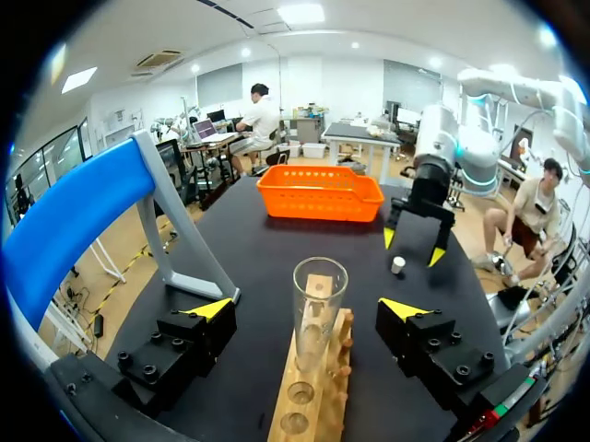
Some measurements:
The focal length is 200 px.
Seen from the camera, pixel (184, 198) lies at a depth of 1206 mm.
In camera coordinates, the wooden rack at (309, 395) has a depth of 117 mm.
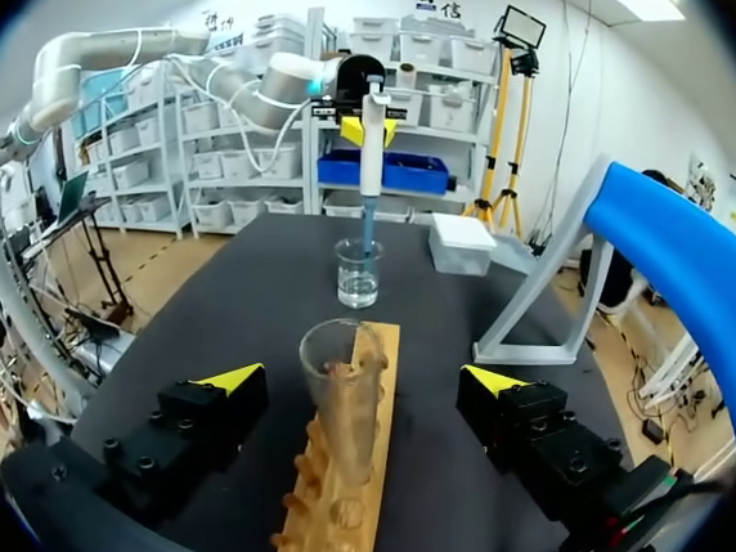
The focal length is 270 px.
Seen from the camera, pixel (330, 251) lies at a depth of 523 mm.
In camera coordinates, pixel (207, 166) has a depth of 1826 mm.
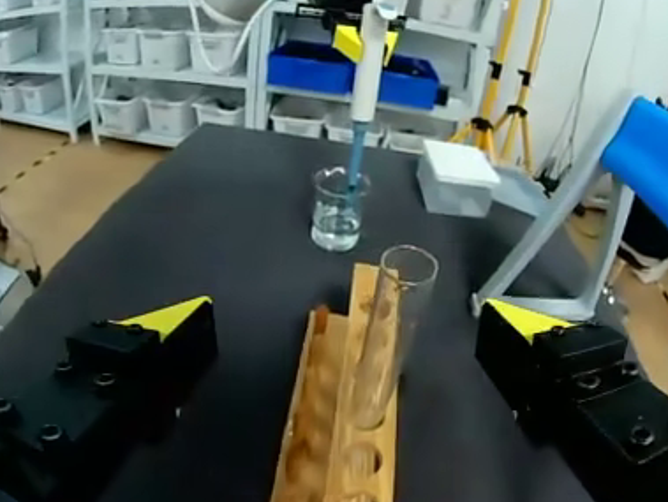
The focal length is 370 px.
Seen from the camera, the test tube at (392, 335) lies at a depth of 146 mm.
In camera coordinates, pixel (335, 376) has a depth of 296 mm.
